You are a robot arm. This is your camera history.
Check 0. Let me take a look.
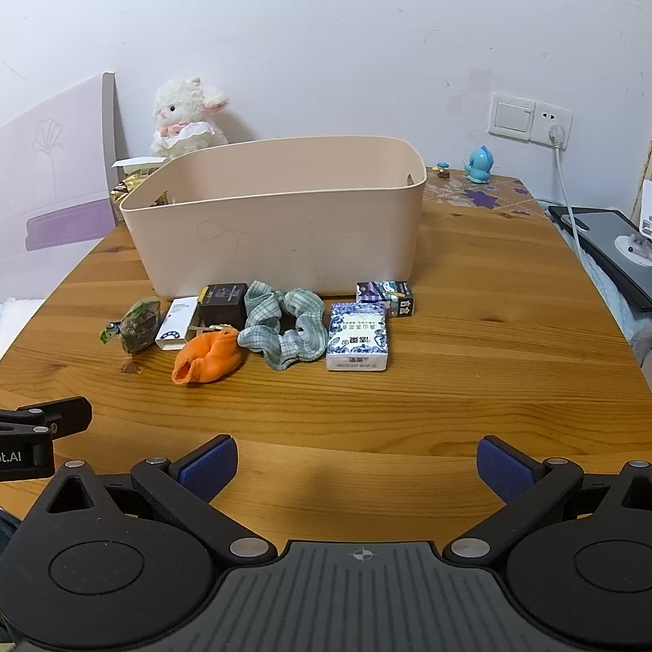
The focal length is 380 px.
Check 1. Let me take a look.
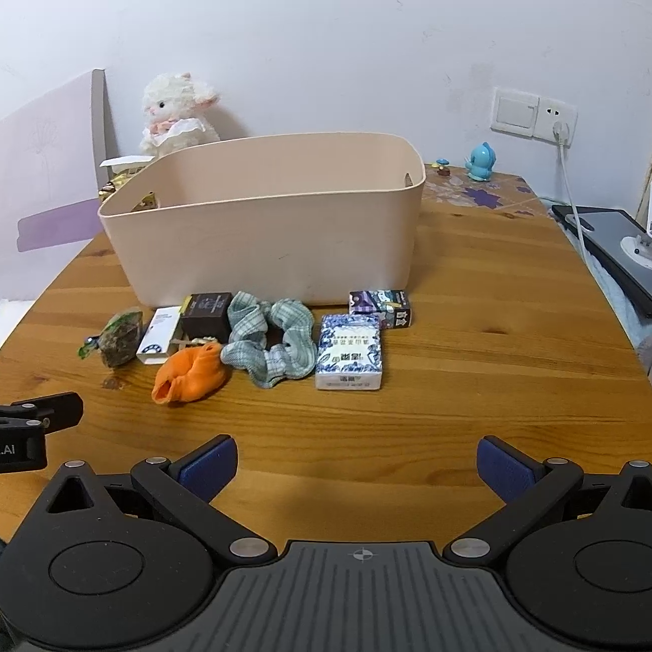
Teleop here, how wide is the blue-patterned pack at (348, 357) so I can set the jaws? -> I'd put it at 46 millimeters.
